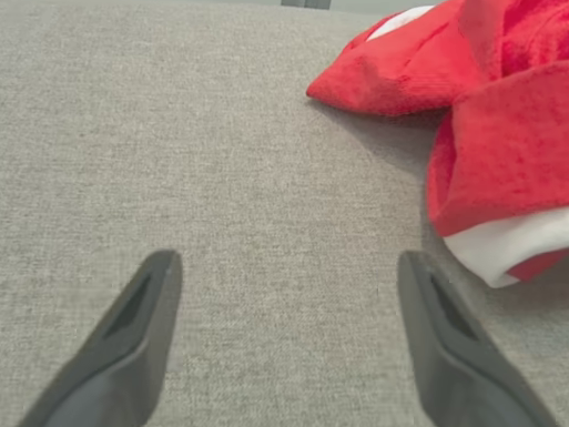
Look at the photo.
Query: What is the distance between the camera and the spot at pixel (484, 352) (inches)?
Result: 3.2
Query: For this image, determine the depth of the spot at pixel (495, 426). I need it in inches.
Result: 2.7
Query: How big is the depth gap between the spot at pixel (271, 50) and the spot at pixel (465, 102) (inches)?
Result: 5.0
Query: How far into the scene is the spot at pixel (404, 202), counting from the camera (inches)?
Result: 9.0
Query: What's the as-the-crow-flies distance from the spot at pixel (465, 102) to the spot at pixel (484, 352) (inches)?
Result: 5.5
